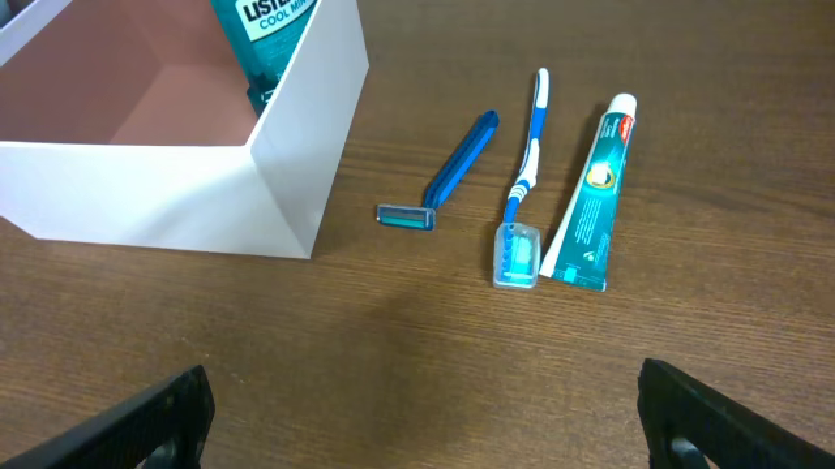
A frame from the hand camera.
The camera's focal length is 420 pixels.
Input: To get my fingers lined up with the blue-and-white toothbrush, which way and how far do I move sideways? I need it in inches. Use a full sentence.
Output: The left-right offset of the blue-and-white toothbrush with respect to the end effector is 2.2 inches right.
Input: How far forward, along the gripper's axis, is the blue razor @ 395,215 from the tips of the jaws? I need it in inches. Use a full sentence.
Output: The gripper's remaining advance to be level with the blue razor @ 395,215 is 6.7 inches.
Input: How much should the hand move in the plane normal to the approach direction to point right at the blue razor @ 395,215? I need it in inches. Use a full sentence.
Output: To line the gripper up with the blue razor @ 395,215 in its own frame, it should move 0.5 inches left and 1.1 inches down.
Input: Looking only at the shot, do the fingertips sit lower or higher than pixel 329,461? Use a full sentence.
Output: The fingertips are higher in the shot.
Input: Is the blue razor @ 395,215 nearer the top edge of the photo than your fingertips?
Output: Yes.
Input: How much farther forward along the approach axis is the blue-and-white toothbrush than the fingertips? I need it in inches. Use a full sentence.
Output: Only counting the approach direction, the blue-and-white toothbrush is forward of the fingertip plane by 5.4 inches.
